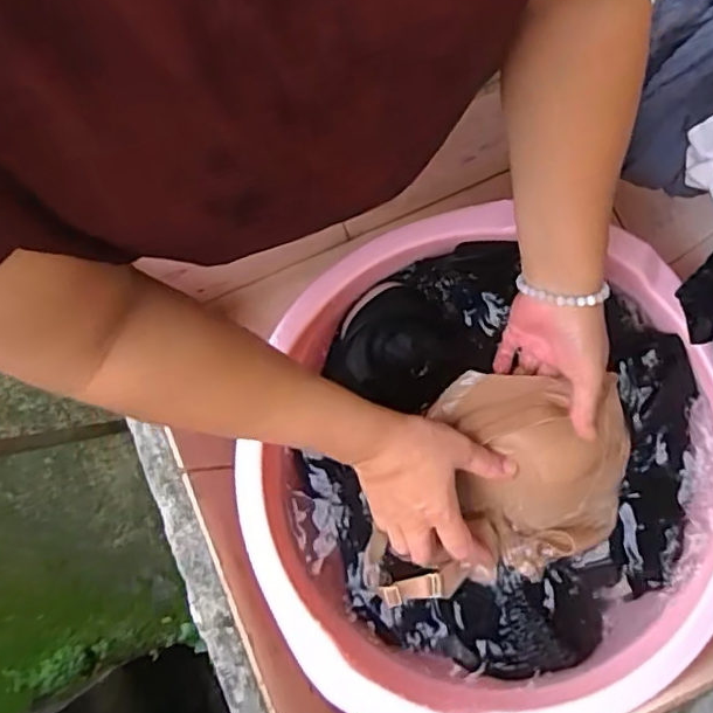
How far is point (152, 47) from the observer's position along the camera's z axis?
233mm

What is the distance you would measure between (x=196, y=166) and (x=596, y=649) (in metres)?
0.47

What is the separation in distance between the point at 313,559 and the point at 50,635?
1040mm

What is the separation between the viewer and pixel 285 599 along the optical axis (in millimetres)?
521

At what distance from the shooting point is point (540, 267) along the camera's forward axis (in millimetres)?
465

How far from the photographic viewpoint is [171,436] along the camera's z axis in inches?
21.29

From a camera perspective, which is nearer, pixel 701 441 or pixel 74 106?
pixel 74 106

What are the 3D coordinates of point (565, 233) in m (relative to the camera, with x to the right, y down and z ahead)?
(0.143, -0.086, 0.443)

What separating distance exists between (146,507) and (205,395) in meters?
1.04

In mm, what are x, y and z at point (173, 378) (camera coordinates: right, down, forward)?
(-100, 9, 389)

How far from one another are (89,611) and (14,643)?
0.17 meters

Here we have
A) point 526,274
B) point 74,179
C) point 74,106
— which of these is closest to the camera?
point 74,106

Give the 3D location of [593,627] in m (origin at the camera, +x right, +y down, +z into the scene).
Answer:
(0.190, 0.212, 0.541)

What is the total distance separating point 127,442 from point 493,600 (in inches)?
39.27

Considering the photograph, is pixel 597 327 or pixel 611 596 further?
pixel 611 596

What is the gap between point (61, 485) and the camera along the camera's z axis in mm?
1396

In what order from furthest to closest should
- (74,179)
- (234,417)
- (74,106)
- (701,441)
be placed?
(701,441) → (234,417) → (74,179) → (74,106)

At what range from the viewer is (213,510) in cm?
54.2

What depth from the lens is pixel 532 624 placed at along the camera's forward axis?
529 mm

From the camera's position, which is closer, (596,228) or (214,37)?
(214,37)

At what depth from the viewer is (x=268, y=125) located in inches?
11.19

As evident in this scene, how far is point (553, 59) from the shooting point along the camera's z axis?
0.38m

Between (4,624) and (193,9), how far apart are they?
4.859ft
